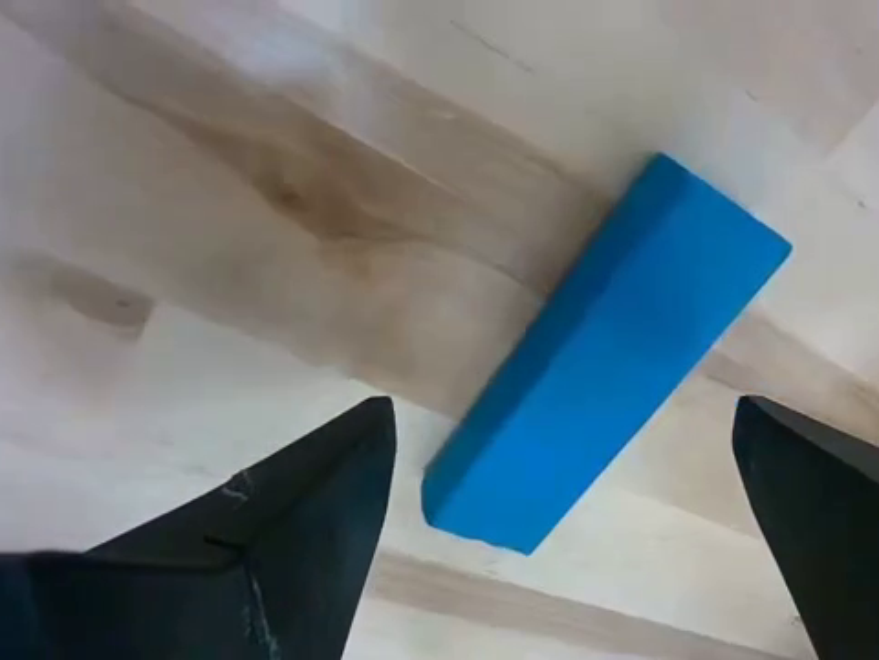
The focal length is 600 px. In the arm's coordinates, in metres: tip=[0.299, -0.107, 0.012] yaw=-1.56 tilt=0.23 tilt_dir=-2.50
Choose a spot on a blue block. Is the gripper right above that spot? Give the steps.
Blue block: pixel (603, 352)
Where the gripper would land: (567, 383)
Error right in the image ≈ 0.007 m
Error up in the image ≈ 0.007 m
Image right, in the arm's axes = (cos(yaw), sin(yaw)) = (cos(-1.56), sin(-1.56)) = (0.011, -1.000)
Image up, in the arm's axes = (-sin(yaw), cos(yaw)) = (1.000, 0.011)
Move = error right × image right + error up × image up = 0.007 × (0.011, -1.000) + 0.007 × (1.000, 0.011) = (0.007, -0.007) m
New position = tip + move = (0.299, -0.107) + (0.007, -0.007) = (0.306, -0.114) m
Length of the move = √(0.007² + (-0.007)²) = 0.010 m
Lined up (within 0.02 m)? 0.010 < 0.02, so yes
